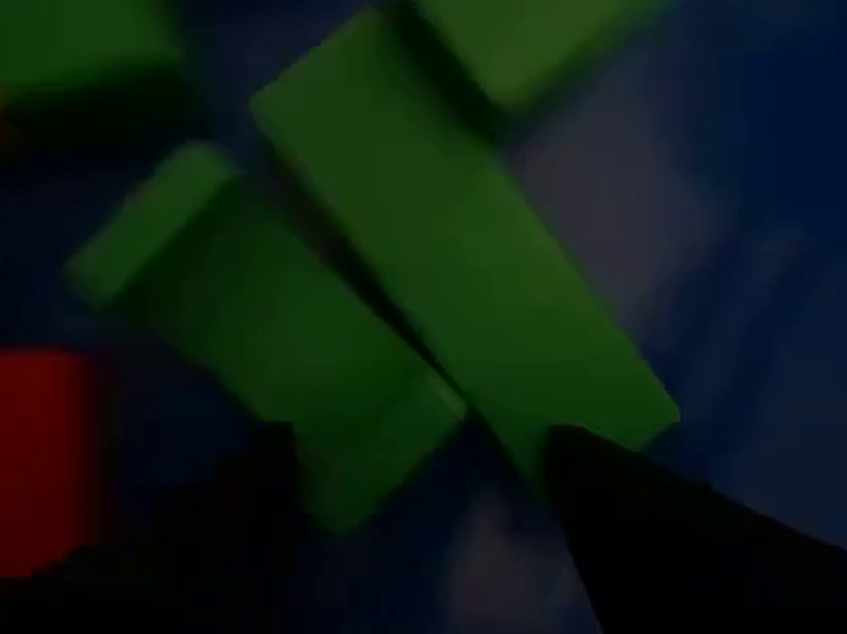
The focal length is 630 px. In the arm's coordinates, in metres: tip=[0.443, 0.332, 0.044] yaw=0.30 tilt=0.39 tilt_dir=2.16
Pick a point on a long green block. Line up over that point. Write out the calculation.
Long green block: pixel (519, 35)
Spot straight below the gripper: (433, 450)
Offset right in the image ≈ 0.013 m
Offset up in the image ≈ 0.061 m
Image right, in the arm's axes = (cos(yaw), sin(yaw)) = (cos(0.30), sin(0.30)) = (0.955, 0.296)
Image up, in the arm's axes = (-sin(yaw), cos(yaw)) = (-0.296, 0.955)
Move = offset right · image right + offset up · image up = 0.013 · (0.955, 0.296) + 0.061 · (-0.296, 0.955) = (-0.006, 0.062) m
Goal = tip + move = (0.443, 0.332) + (-0.006, 0.062) = (0.437, 0.394) m
Length of the move = √((-0.006)² + 0.062²) = 0.062 m
Already lined up (within 0.02 m)? 0.062 ≥ 0.02, so no
